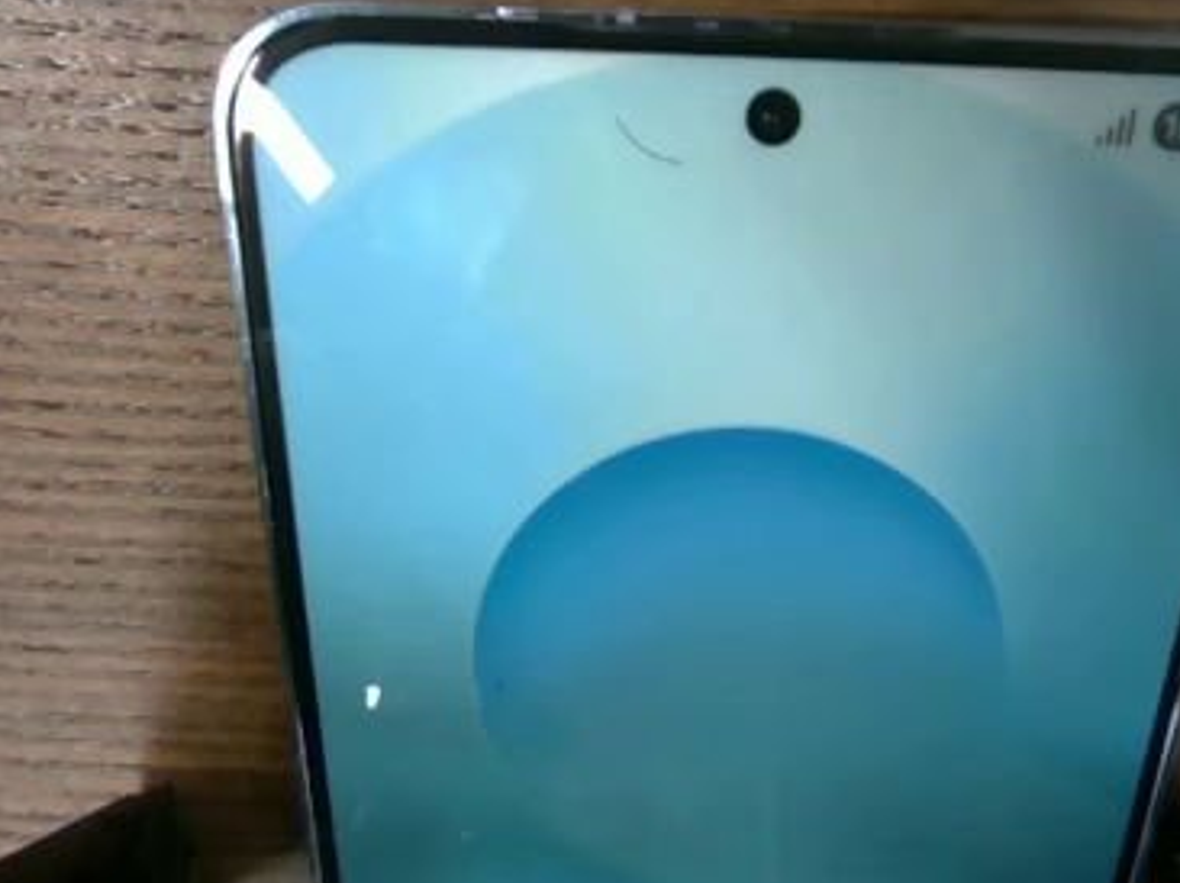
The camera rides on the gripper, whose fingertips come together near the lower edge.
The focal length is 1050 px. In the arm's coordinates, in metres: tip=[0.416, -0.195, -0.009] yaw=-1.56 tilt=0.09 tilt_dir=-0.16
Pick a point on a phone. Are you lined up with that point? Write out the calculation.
Phone: pixel (768, 317)
Going straight down, the gripper lands at: (684, 856)
Error right in the image ~ 0.006 m
Error up in the image ~ 0.050 m
Image right, in the arm's axes = (cos(yaw), sin(yaw)) = (cos(-1.56), sin(-1.56)) = (0.011, -1.000)
Image up, in the arm's axes = (-sin(yaw), cos(yaw)) = (1.000, 0.011)
Move = error right * image right + error up * image up = 0.006 * (0.011, -1.000) + 0.050 * (1.000, 0.011) = (0.050, -0.005) m
New position = tip + move = (0.416, -0.195) + (0.050, -0.005) = (0.466, -0.200) m
Distance to move = sqrt(0.050**2 + (-0.005)**2) = 0.050 m
Lined up (within 0.02 m)? 0.050 >= 0.02, so no
